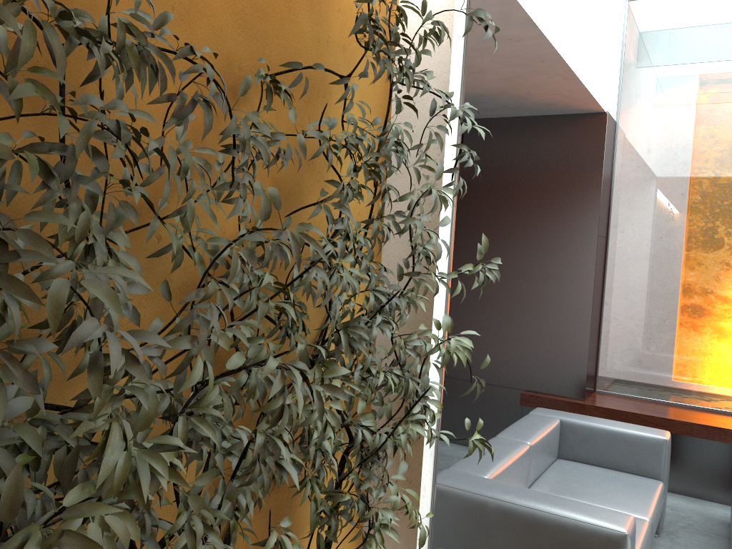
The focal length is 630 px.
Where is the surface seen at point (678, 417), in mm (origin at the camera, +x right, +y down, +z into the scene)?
(2425, 1114, 4926)

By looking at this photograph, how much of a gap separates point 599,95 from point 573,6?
107cm

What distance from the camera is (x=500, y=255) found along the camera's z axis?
566cm

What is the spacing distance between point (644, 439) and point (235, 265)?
379cm

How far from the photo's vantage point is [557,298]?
5.40m

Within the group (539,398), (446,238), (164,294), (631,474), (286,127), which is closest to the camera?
(164,294)

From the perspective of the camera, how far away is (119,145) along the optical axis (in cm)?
115

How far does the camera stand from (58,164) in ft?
3.55

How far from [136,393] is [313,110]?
140 centimetres

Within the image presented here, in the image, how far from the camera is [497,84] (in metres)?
4.61

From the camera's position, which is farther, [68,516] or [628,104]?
[628,104]

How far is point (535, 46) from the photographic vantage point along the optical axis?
3.73 meters

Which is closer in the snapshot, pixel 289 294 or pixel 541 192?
pixel 289 294

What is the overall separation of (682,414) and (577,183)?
80.4 inches

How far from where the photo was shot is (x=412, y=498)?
255cm

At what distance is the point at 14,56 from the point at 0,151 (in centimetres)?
15

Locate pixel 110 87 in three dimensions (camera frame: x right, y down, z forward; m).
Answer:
(-0.59, -0.43, 1.45)

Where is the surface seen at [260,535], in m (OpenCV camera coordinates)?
(-0.34, 0.85, 2.07)

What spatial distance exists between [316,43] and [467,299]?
13.1 ft

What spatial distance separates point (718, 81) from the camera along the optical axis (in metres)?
5.22

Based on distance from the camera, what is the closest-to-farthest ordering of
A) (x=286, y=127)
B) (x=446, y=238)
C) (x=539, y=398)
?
1. (x=286, y=127)
2. (x=446, y=238)
3. (x=539, y=398)

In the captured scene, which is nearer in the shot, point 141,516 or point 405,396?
point 141,516

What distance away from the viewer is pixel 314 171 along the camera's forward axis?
2.17m
